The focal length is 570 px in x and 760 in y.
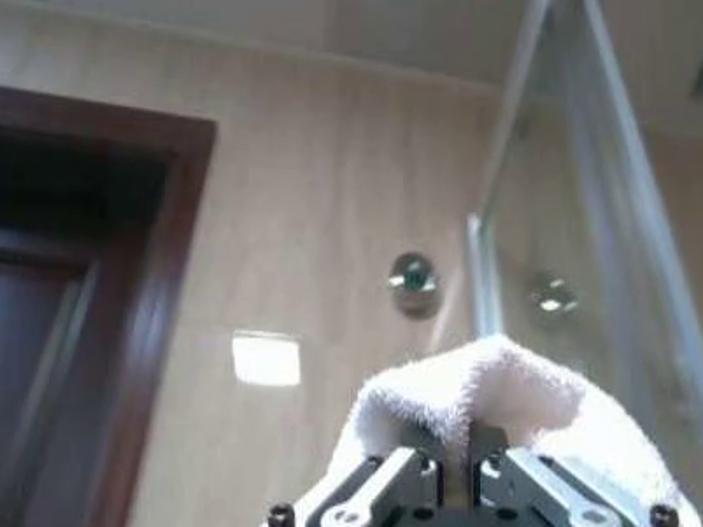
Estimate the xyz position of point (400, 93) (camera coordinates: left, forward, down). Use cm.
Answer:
(-11.4, 128.0, -28.9)

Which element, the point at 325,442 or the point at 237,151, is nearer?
the point at 325,442

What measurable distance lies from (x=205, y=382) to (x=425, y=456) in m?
0.780

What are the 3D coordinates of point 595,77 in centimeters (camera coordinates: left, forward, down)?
(-30.1, 66.6, -17.2)

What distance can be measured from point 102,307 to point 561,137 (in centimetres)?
82.2

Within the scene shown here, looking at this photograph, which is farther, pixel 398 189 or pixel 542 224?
pixel 398 189

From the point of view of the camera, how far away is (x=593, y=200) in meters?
0.613

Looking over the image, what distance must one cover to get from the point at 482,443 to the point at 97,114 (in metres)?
1.111

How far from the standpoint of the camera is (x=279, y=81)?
1.251 m

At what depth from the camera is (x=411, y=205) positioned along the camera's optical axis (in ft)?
3.685

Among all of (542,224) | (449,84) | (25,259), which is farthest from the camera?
(449,84)

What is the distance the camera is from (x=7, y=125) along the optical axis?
1.097m

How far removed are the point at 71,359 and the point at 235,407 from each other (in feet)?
1.063

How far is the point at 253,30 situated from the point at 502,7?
0.539 m

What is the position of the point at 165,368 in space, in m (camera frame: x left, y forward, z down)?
(0.282, 0.917, 0.121)

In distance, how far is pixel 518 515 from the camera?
13.7 cm

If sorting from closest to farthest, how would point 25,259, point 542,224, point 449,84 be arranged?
point 542,224 → point 25,259 → point 449,84

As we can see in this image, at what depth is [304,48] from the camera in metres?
1.277

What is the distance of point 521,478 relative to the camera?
0.147 metres

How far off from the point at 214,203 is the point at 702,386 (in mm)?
851

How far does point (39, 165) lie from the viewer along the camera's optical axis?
113.1 cm

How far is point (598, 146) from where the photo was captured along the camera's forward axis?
626 mm

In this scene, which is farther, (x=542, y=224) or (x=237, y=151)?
(x=237, y=151)
